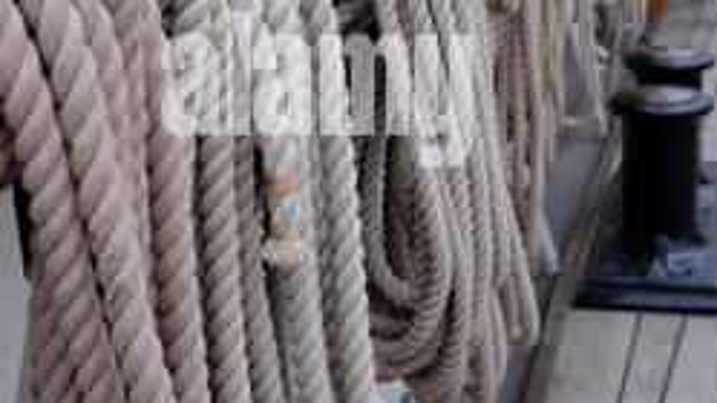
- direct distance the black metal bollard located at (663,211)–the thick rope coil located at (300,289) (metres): 2.21
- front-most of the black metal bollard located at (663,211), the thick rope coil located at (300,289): thick rope coil
